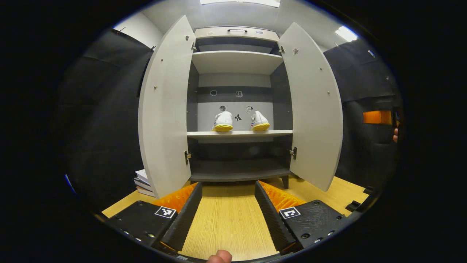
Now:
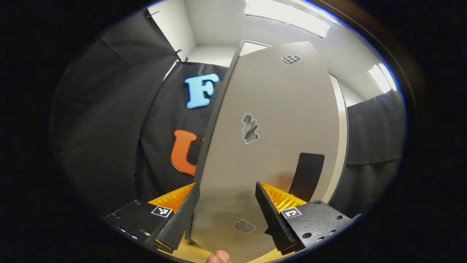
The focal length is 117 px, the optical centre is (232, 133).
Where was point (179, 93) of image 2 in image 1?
hidden
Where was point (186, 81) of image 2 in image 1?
hidden
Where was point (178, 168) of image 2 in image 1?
hidden
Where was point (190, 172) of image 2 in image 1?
hidden
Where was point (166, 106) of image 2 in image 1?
hidden
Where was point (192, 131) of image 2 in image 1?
hidden
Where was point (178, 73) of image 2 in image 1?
hidden
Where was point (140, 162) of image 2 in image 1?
hidden
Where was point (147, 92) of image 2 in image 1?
[140, 81]
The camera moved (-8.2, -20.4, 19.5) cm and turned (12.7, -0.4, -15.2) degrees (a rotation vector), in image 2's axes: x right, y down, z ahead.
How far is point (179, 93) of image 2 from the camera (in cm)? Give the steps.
Same point in image 1: hidden, so can't triangulate
Depth by eye ≈ 70.2 cm
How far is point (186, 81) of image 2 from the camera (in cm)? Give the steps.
Same point in image 1: hidden, so can't triangulate
Depth by eye ≈ 72.2 cm
